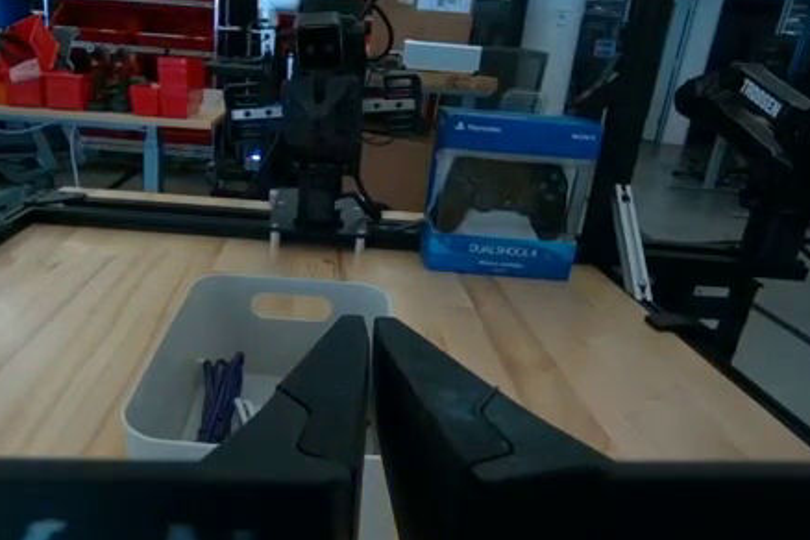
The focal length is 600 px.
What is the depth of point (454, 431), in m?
0.067
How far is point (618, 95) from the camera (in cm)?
71.5
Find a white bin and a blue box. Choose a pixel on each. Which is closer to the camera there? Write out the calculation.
White bin: at (219, 330), depth ≈ 44.4 cm
Blue box: at (515, 158), depth ≈ 68.7 cm
Comparison: 44.4 < 68.7
Closer to the camera: white bin
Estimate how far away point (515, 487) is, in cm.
5.4
